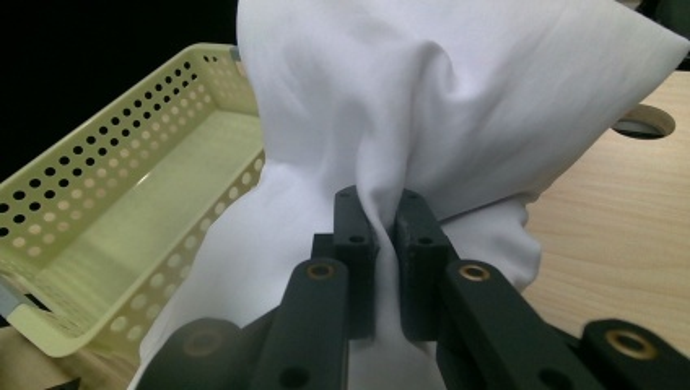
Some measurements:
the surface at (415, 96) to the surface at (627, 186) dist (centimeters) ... 27.2
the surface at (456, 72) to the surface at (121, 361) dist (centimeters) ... 30.3
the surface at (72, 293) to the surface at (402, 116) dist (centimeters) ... 35.3
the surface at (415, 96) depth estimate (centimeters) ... 9.6
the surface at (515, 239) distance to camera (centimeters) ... 11.9
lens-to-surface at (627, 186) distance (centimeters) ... 27.6
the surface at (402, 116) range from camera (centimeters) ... 9.3
